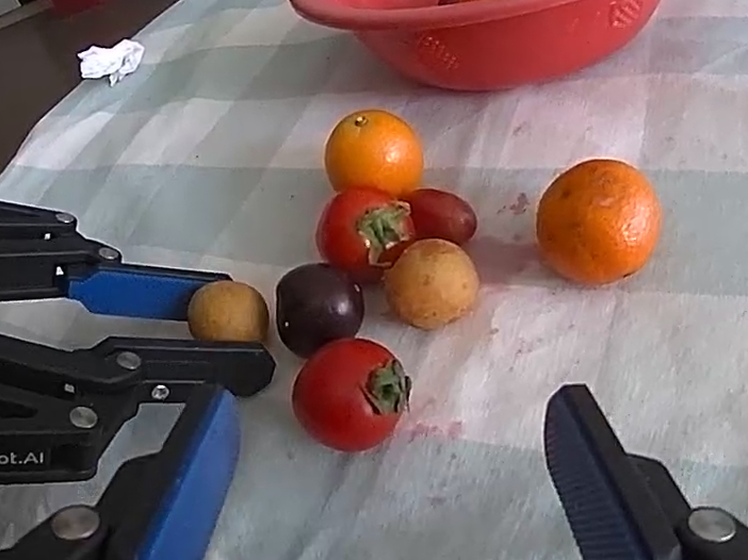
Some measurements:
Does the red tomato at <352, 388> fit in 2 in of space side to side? Yes.
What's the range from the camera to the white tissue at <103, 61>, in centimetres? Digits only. 42.4
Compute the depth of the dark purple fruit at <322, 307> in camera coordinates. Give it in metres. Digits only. 0.195
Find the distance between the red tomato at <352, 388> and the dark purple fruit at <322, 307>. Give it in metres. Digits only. 0.035
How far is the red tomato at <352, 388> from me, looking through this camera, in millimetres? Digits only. 167
